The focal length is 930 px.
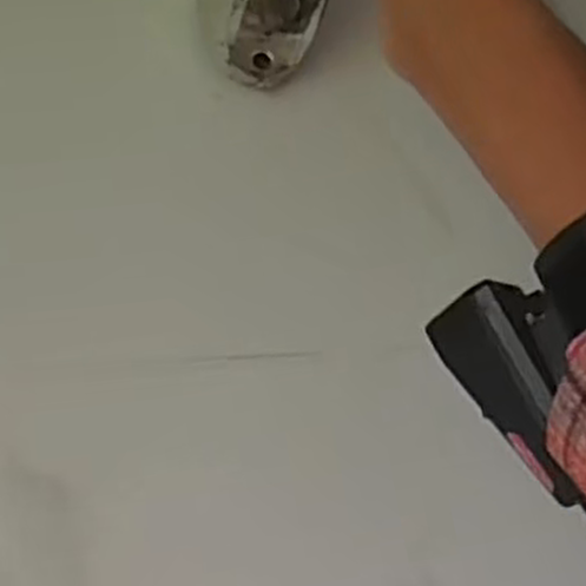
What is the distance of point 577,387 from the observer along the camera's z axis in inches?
9.21

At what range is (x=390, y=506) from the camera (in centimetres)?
38.2

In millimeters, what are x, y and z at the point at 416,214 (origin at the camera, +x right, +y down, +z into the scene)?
(53, -34, 403)

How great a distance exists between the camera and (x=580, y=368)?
23.2 cm

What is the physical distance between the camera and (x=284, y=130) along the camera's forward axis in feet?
1.31

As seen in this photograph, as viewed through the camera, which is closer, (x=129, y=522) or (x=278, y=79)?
(x=129, y=522)

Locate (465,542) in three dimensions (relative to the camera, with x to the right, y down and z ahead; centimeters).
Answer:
(6.8, 10.0, 38.1)

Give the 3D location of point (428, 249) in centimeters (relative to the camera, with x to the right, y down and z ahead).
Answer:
(5.7, -1.9, 40.0)

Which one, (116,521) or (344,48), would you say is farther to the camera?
(344,48)

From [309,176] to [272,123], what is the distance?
0.03 m

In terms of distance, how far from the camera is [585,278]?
0.804 ft

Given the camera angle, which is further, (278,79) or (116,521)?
(278,79)

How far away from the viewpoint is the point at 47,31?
393mm

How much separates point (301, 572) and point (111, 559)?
0.07m

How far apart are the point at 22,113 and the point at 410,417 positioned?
20.6 cm

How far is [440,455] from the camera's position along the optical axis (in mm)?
386

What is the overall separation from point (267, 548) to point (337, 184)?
0.504ft

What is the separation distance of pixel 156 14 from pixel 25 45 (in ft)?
0.19

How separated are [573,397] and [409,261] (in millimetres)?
168

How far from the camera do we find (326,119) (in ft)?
1.32

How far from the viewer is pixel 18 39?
15.38 inches
